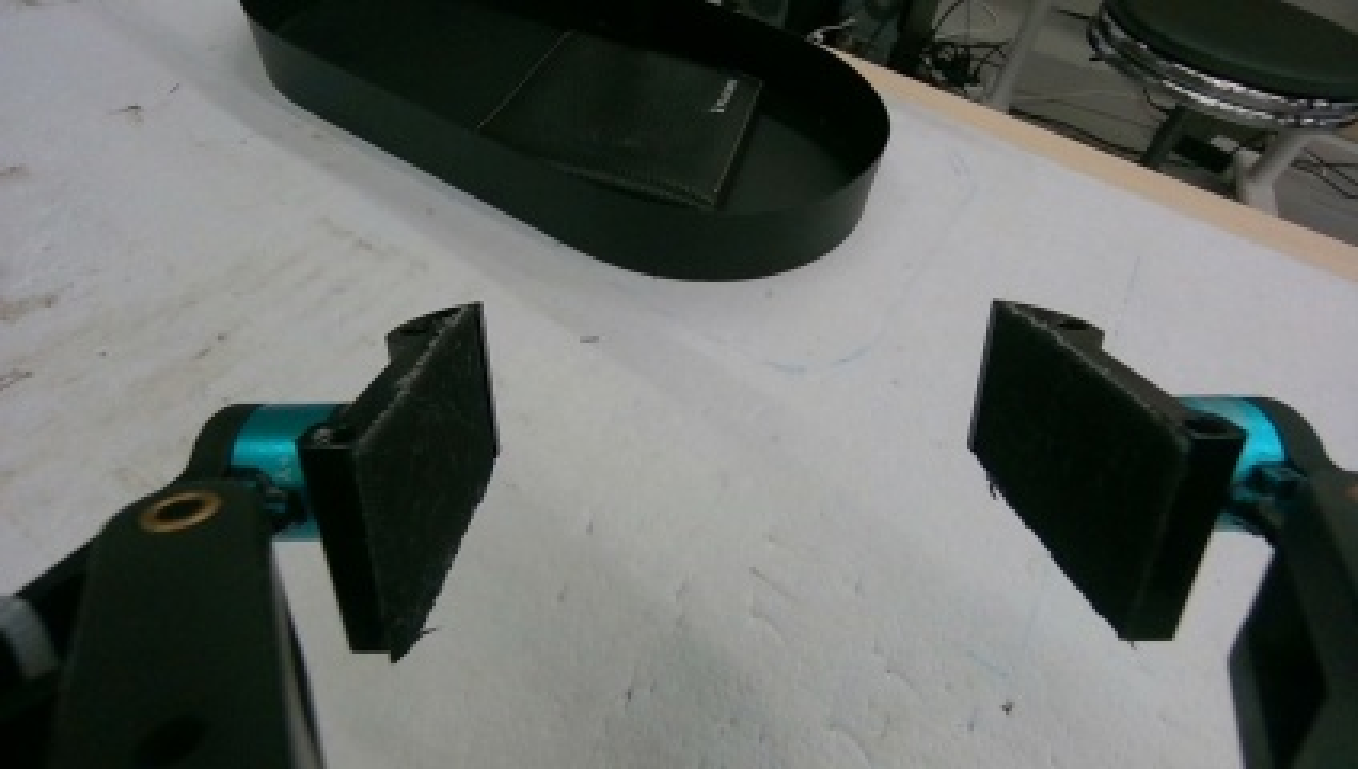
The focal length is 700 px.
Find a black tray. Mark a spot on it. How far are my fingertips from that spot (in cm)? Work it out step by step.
Where the fingertips would meet: pixel (733, 424), depth ≈ 11.2 cm
Black tray: pixel (401, 68), depth ≈ 31.9 cm
Ahead = object depth - fingertip depth = 31.9 - 11.2 = 20.7 cm
Right of the fingertips ≈ -13.6 cm
Down from the fingertips ≈ -15.1 cm
Straight-line distance = √(ahead² + right² + down²) = √(20.7² + (-13.6)² + (-15.1)²) = 29.0 cm
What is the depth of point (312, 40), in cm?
32.5
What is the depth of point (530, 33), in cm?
35.5
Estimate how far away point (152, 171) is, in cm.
25.4
